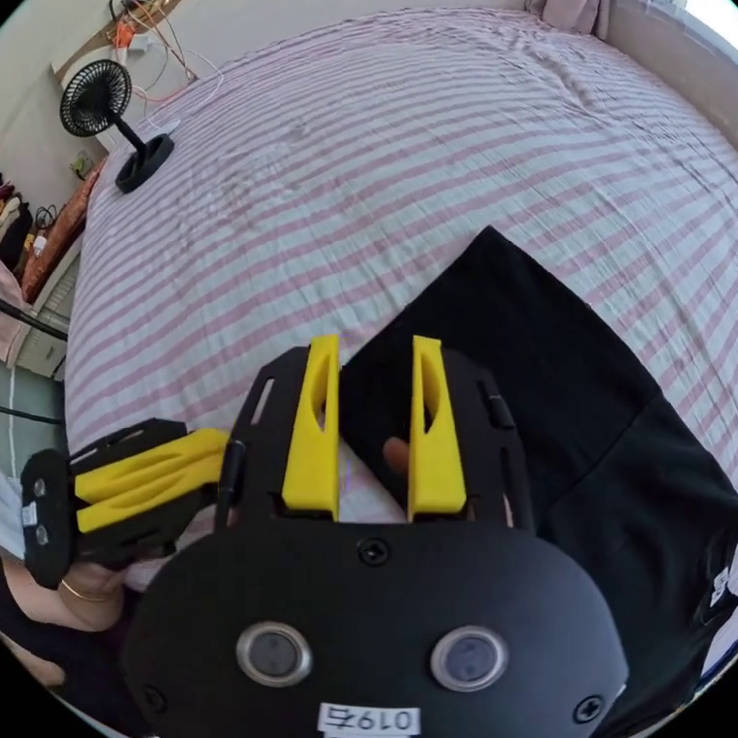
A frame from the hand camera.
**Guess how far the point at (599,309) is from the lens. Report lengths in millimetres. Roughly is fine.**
171 mm

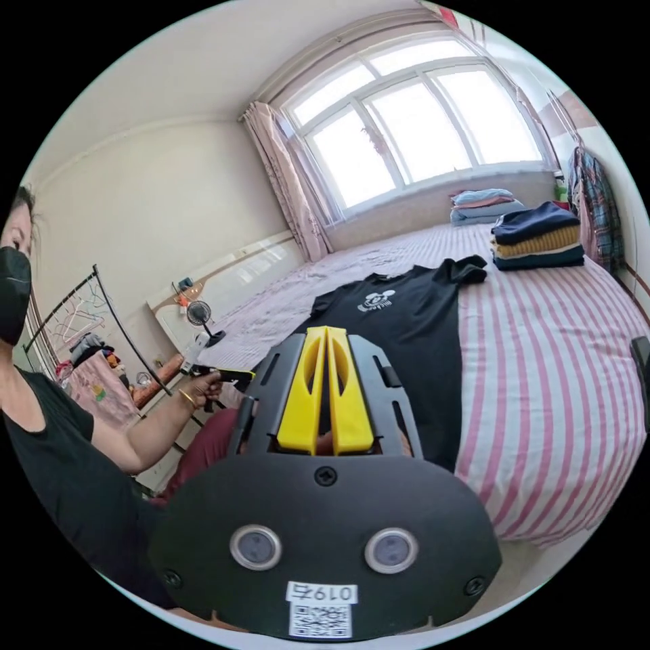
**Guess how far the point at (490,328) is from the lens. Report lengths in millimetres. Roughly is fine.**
295 mm

